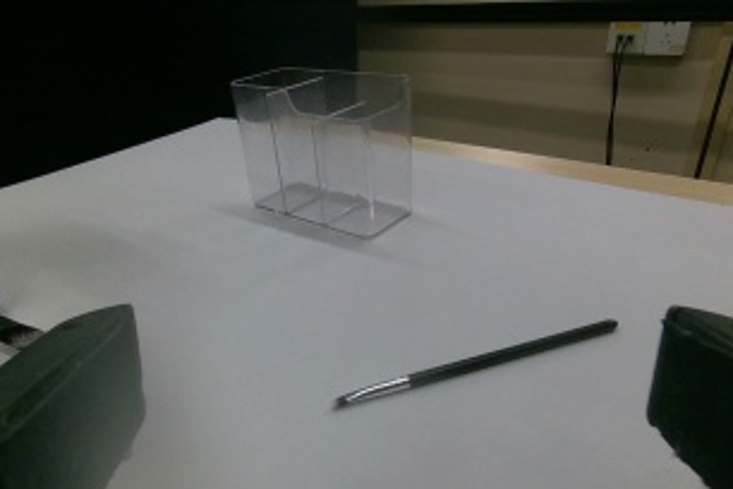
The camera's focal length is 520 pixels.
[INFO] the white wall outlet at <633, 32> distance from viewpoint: 124.5 centimeters.
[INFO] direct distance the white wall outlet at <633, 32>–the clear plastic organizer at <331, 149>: 125.2 centimeters.
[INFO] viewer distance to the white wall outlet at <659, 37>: 122.0 centimeters.
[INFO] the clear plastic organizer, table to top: 9.9 centimeters.
